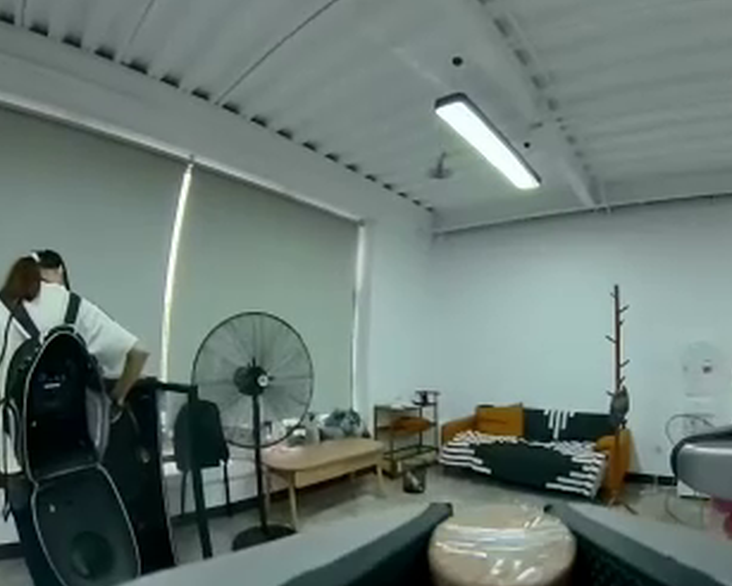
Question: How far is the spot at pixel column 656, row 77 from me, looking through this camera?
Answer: Approximately 1.52 m.

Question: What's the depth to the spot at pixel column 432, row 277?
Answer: Roughly 4.35 m from the viewpoint.

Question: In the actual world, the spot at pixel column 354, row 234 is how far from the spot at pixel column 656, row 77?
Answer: Close to 3.02 m.

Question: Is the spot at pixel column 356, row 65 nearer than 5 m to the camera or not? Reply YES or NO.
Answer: YES

